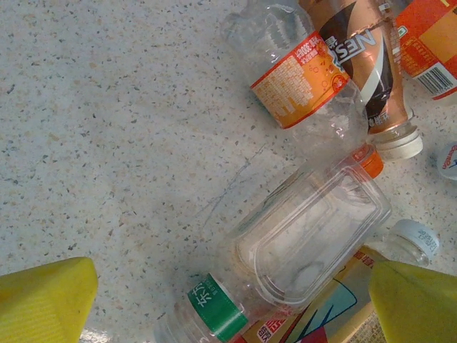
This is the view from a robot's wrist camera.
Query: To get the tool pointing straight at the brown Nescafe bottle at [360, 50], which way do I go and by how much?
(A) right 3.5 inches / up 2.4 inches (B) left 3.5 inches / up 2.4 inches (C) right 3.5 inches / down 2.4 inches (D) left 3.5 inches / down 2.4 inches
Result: A
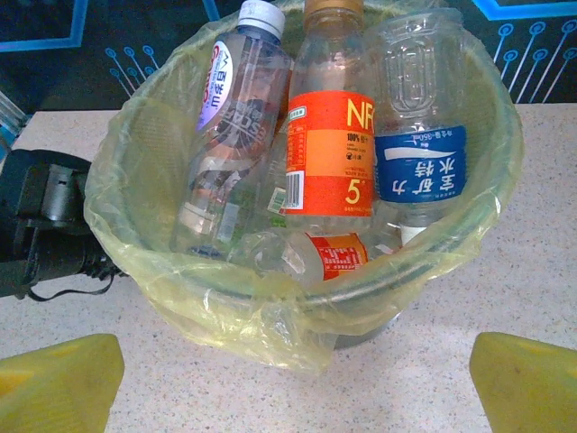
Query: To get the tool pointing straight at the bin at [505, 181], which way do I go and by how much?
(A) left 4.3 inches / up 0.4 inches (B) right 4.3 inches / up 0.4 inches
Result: B
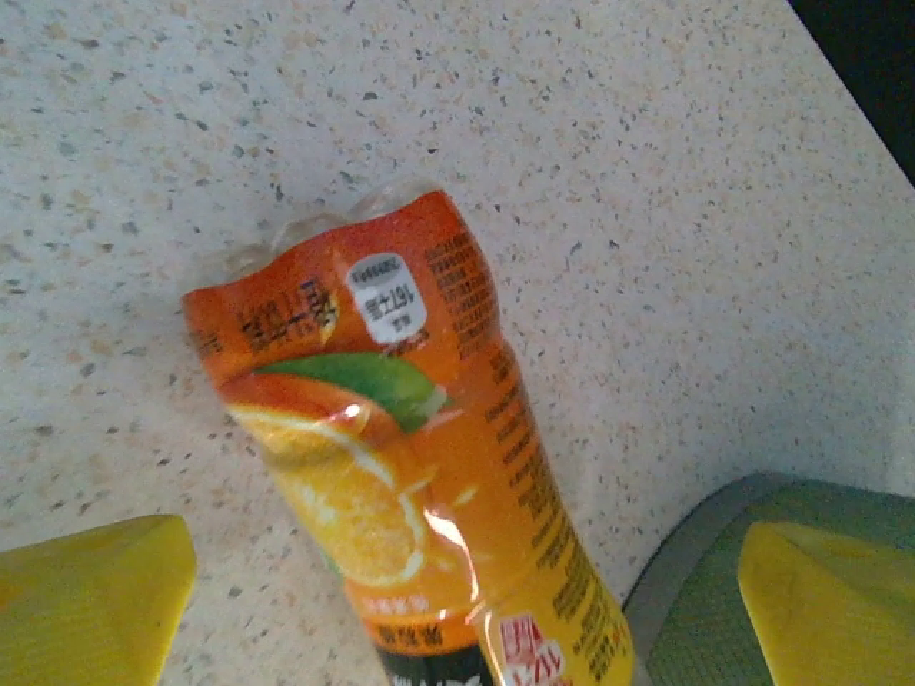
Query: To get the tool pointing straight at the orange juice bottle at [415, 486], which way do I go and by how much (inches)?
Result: Left 0.4 inches / up 0.1 inches
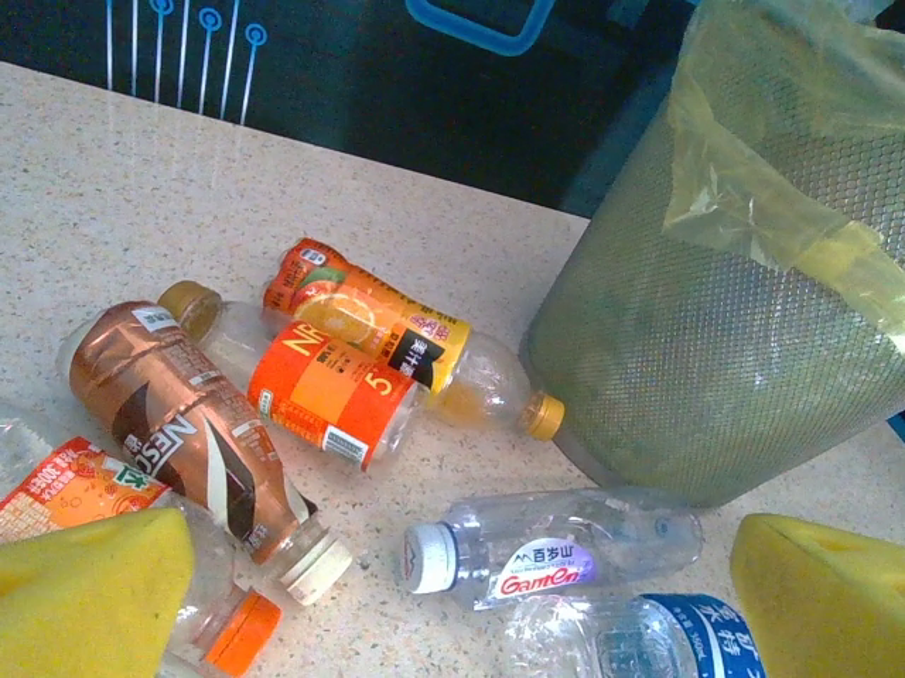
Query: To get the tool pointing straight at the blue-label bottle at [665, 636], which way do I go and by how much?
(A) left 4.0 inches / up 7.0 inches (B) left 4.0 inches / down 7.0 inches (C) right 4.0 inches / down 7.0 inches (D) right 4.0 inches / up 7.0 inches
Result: C
